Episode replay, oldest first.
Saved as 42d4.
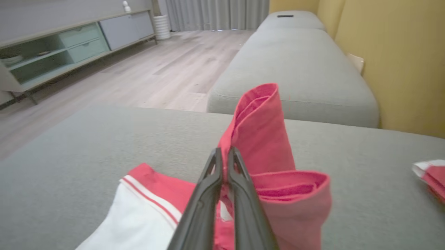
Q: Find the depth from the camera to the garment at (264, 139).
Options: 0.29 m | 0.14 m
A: 0.14 m
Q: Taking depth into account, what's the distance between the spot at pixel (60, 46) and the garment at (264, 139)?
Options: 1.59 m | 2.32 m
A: 2.32 m
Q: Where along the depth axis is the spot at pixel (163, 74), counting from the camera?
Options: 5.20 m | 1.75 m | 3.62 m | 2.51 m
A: 1.75 m
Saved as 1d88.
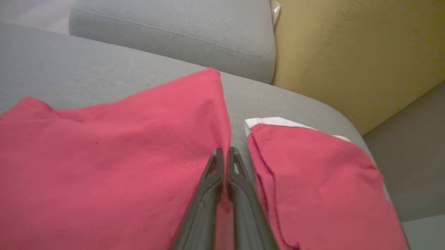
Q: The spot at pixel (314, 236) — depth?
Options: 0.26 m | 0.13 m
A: 0.13 m
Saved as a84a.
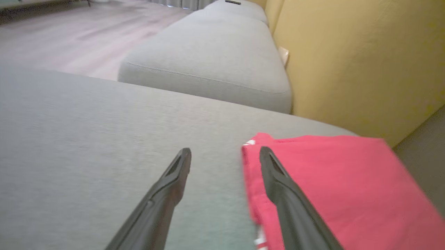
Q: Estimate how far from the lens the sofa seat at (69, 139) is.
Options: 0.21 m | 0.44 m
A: 0.21 m
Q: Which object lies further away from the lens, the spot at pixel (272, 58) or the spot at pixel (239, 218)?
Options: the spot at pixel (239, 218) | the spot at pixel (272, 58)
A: the spot at pixel (272, 58)
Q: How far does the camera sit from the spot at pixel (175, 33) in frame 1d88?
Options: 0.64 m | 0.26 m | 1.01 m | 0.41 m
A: 0.41 m
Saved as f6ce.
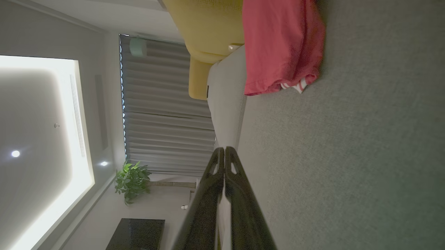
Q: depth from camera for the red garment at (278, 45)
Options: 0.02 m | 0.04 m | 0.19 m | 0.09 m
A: 0.19 m
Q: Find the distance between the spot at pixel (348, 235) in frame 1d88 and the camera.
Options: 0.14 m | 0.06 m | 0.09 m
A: 0.14 m
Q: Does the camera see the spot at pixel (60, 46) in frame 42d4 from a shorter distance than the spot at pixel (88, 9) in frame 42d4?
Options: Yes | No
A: Yes
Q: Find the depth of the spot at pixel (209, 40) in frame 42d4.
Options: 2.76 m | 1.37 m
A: 2.76 m
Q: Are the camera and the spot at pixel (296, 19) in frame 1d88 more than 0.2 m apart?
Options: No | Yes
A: Yes
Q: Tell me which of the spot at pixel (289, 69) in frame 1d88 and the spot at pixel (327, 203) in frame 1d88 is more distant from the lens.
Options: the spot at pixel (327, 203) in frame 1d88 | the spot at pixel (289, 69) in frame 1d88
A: the spot at pixel (289, 69) in frame 1d88
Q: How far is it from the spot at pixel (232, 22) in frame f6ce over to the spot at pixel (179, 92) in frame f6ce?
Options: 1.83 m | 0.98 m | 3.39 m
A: 3.39 m
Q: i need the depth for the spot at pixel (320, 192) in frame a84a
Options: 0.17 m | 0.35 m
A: 0.17 m
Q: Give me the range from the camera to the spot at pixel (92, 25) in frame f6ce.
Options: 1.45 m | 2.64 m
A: 2.64 m
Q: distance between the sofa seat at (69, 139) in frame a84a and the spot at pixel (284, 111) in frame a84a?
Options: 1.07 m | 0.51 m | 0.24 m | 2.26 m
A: 0.51 m
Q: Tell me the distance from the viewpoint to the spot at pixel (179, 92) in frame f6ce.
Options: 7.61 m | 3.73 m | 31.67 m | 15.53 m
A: 3.73 m
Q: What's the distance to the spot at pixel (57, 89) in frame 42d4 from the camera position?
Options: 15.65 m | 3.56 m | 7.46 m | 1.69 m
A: 1.69 m
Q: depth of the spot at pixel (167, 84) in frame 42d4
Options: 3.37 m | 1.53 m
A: 1.53 m
